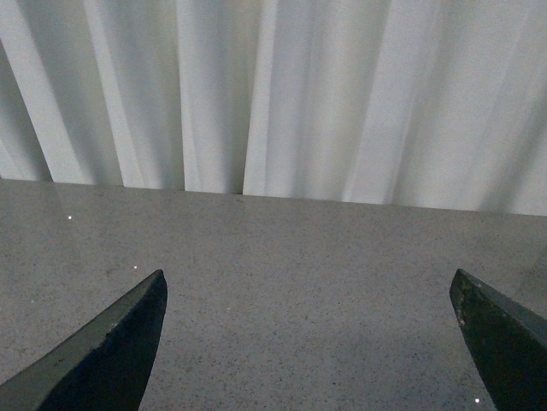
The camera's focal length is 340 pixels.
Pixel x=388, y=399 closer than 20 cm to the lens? No.
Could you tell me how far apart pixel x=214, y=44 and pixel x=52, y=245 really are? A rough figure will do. 41 cm.
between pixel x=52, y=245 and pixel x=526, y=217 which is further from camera Pixel x=526, y=217.
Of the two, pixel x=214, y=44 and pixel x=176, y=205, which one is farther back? Pixel x=176, y=205.
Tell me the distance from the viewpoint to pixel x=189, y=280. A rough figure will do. 48 cm.
